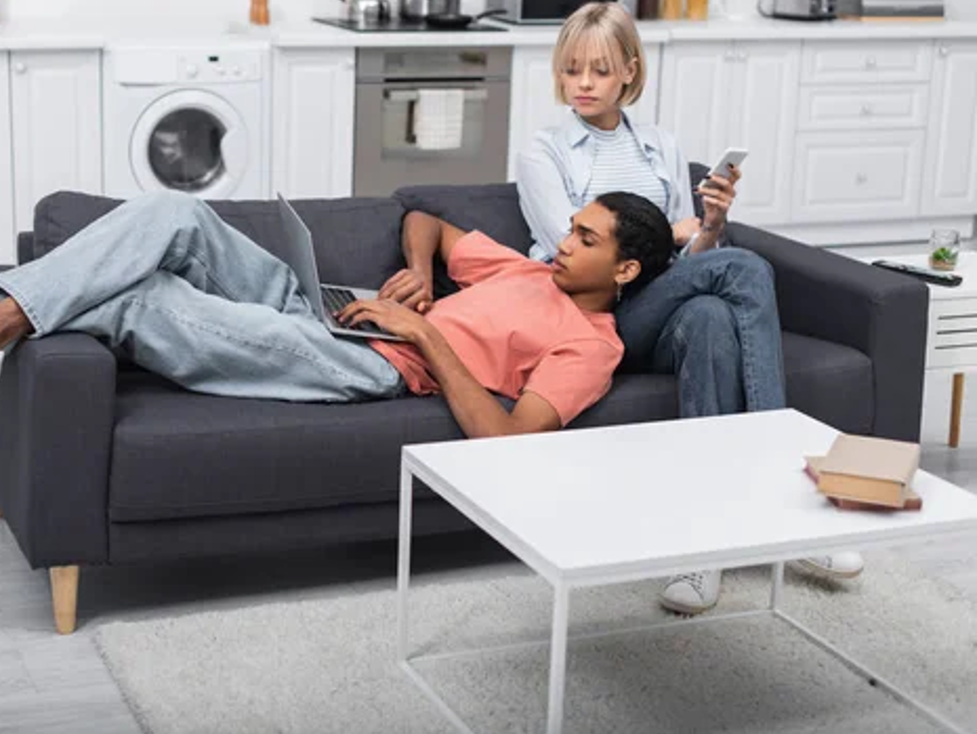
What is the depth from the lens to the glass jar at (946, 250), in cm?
384.4
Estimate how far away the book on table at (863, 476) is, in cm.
257.2
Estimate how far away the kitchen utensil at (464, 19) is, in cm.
578.9
